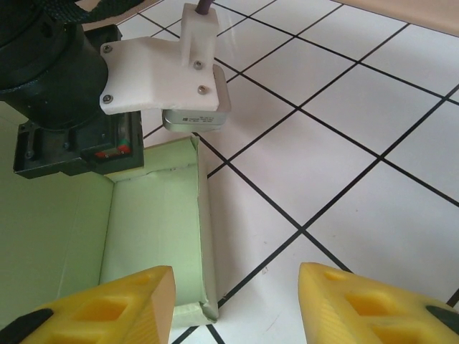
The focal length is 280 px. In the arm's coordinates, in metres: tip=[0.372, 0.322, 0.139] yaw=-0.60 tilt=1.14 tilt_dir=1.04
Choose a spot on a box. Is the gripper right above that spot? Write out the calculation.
Box: pixel (80, 231)
Where the gripper would land: (265, 339)
Offset right in the image: about -0.141 m
Offset up in the image: about 0.078 m
Image right, in the arm's axes = (cos(yaw), sin(yaw)) = (cos(-0.60), sin(-0.60)) = (0.825, -0.565)
Image up, in the arm's axes = (-sin(yaw), cos(yaw)) = (0.565, 0.825)
Move = offset right * image right + offset up * image up = -0.141 * (0.825, -0.565) + 0.078 * (0.565, 0.825) = (-0.072, 0.144) m
New position = tip + move = (0.372, 0.322) + (-0.072, 0.144) = (0.300, 0.466) m
Distance to move = sqrt((-0.072)^2 + 0.144^2) = 0.161 m
Lined up (within 0.02 m)? 0.161 >= 0.02, so no
